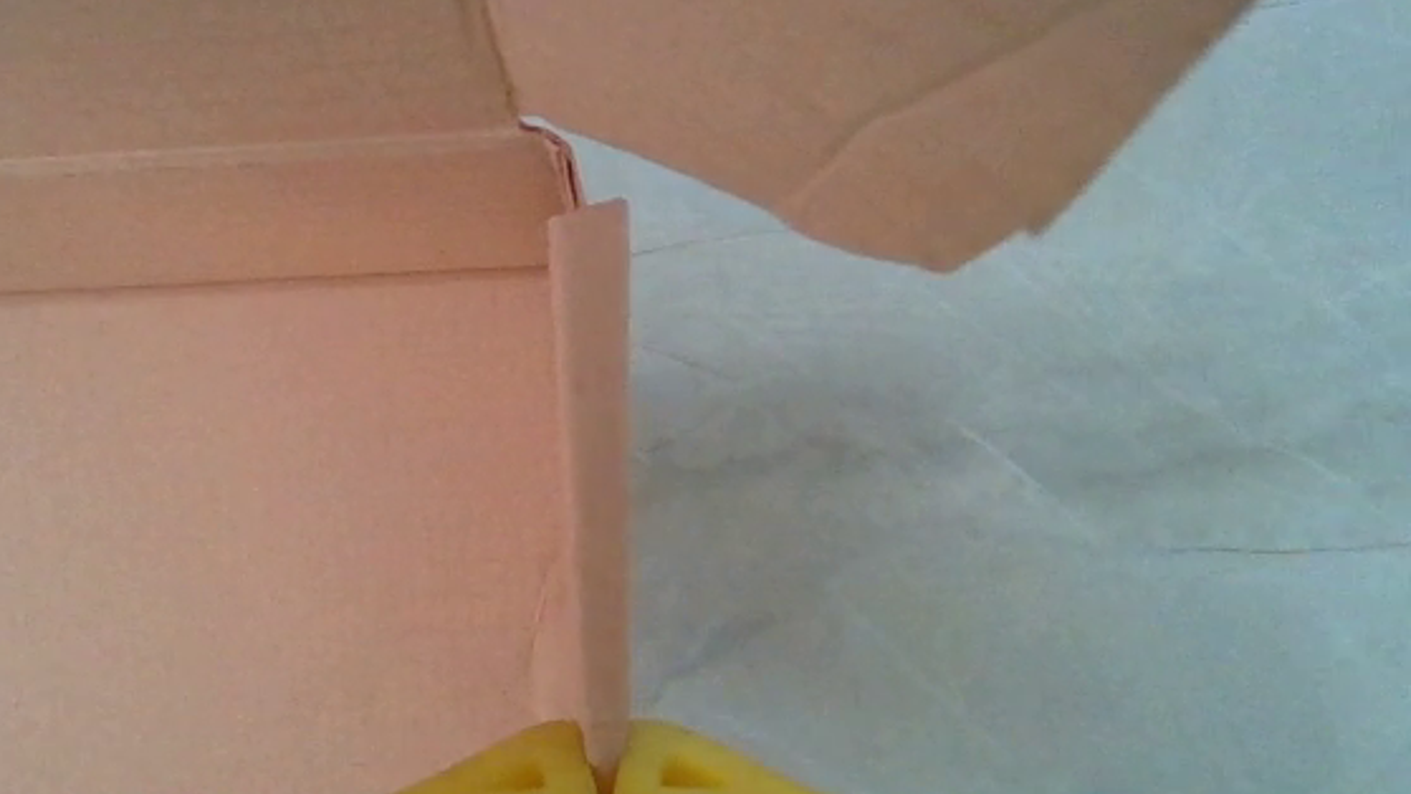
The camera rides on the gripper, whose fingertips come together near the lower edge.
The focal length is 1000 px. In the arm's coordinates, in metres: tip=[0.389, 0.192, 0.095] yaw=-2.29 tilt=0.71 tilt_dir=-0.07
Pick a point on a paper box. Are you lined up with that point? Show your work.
Paper box: pixel (178, 565)
Spot straight below the gripper: (828, 654)
Gap right in the image ≈ -0.059 m
Gap up in the image ≈ 0.019 m
Image right, in the arm's axes = (cos(yaw), sin(yaw)) = (cos(-2.29), sin(-2.29)) = (-0.659, -0.752)
Image up, in the arm's axes = (-sin(yaw), cos(yaw)) = (0.752, -0.659)
Move = gap right × image right + gap up × image up = -0.059 × (-0.659, -0.752) + 0.019 × (0.752, -0.659) = (0.053, 0.032) m
Target = tip + move = (0.389, 0.192) + (0.053, 0.032) = (0.442, 0.224) m
Length of the move = √(0.053² + 0.032²) = 0.062 m
Lined up (within 0.02 m)? 0.062 ≥ 0.02, so no
